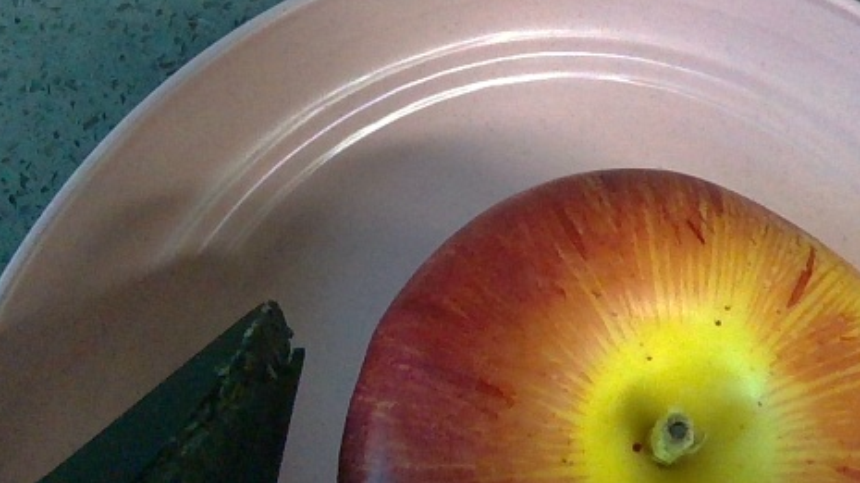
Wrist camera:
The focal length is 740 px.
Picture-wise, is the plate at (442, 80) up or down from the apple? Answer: up
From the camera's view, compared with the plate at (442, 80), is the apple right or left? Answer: right
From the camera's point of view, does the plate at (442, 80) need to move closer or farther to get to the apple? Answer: closer
